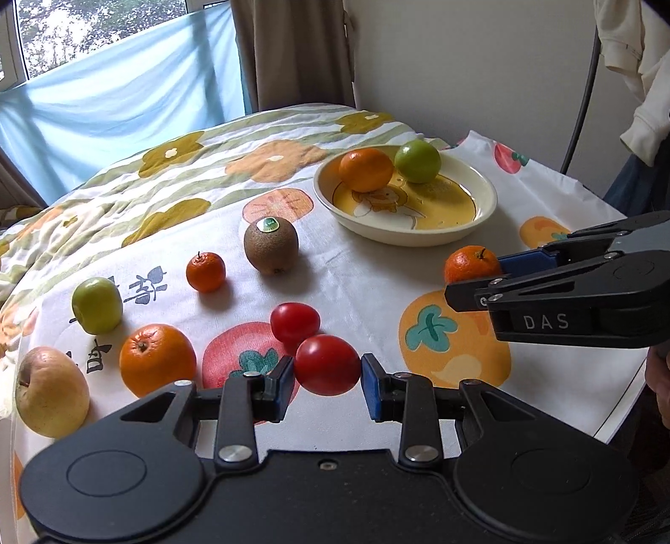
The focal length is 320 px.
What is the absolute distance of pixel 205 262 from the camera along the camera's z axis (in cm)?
25.8

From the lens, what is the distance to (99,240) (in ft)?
2.29

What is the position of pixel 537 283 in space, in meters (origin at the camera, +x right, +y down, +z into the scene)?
(0.089, 0.004, 0.118)

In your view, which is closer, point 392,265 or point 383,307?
point 383,307

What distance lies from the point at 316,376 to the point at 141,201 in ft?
3.03

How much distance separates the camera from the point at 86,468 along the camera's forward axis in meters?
0.04

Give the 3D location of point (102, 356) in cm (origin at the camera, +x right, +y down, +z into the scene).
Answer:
(-21.0, 7.3, 22.1)

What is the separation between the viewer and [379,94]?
4.167ft

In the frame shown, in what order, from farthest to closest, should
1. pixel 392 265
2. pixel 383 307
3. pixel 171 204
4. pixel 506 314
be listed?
pixel 171 204 > pixel 392 265 > pixel 383 307 > pixel 506 314

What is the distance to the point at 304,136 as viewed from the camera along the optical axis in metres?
0.99

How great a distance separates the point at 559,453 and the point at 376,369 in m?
0.08

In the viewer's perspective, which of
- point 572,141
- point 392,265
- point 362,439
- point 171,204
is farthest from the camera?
point 171,204

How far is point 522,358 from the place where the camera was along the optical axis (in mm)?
203

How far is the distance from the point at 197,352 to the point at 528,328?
223 millimetres

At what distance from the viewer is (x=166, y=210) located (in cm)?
71.7

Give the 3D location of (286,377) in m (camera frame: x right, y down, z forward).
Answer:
(-0.019, 0.041, 0.119)

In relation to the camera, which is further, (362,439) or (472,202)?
(472,202)

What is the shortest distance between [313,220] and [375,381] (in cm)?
24.8

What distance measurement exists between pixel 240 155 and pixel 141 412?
96.9 cm

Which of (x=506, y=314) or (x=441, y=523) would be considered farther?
(x=506, y=314)

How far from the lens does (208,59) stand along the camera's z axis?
46.69 inches

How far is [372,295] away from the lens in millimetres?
257

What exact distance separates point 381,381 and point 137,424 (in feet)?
0.26
